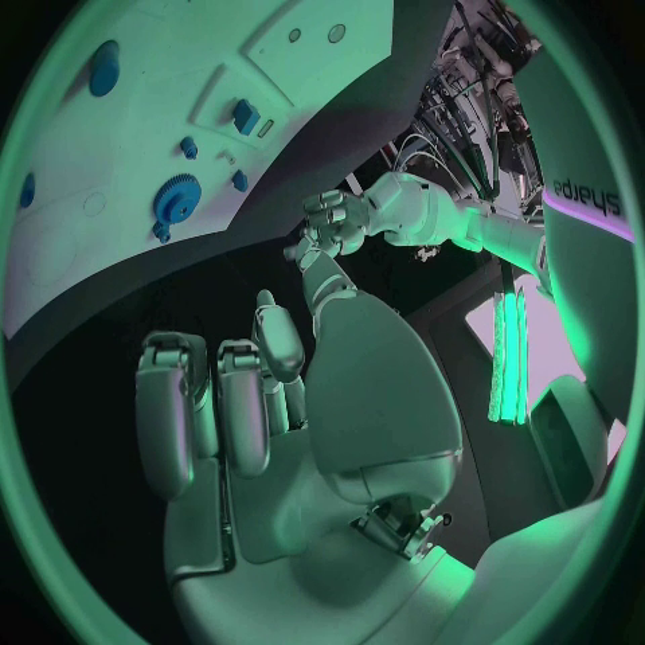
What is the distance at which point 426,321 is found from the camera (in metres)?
2.577

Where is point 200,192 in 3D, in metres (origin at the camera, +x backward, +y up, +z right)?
(-0.178, 0.130, -0.146)

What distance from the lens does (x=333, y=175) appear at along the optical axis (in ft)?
1.645

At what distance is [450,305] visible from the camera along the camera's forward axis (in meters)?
2.400

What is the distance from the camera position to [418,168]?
1097 mm

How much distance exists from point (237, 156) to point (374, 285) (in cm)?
309.3

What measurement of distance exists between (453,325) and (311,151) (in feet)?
8.578

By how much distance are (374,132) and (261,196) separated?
1.092 feet

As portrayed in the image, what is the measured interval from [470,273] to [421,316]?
3.792 feet

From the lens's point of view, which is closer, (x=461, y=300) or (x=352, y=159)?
(x=352, y=159)

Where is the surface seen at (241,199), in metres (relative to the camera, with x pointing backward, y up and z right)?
(-0.284, 0.179, -0.138)

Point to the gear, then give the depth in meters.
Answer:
(176, 198), 0.148 meters

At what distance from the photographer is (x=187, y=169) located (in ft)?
0.471

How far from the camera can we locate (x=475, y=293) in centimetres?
214.8

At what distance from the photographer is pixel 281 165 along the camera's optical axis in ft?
0.938

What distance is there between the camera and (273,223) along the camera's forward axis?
52.7 centimetres

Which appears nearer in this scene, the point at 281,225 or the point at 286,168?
the point at 286,168

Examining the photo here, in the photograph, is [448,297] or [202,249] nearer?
[202,249]
